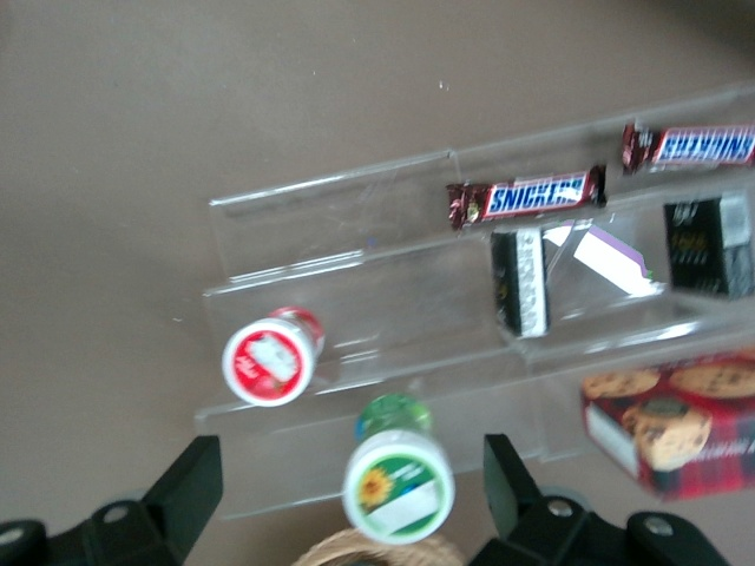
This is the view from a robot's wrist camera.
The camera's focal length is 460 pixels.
In the wrist cam, what up/down offset separates the end effector's pointing axis from the green gum at pixel column 398, row 481, in centimetres?
Looks like 6 centimetres down.
Should you shift left or right to be lined up with the green gum at pixel column 398, row 481?
The answer is right.
Compute the distance along the gripper's forward axis from the finger tips to the green gum at pixel column 398, row 481. I need it in centimetres.
Roughly 7 centimetres ahead of the tips.
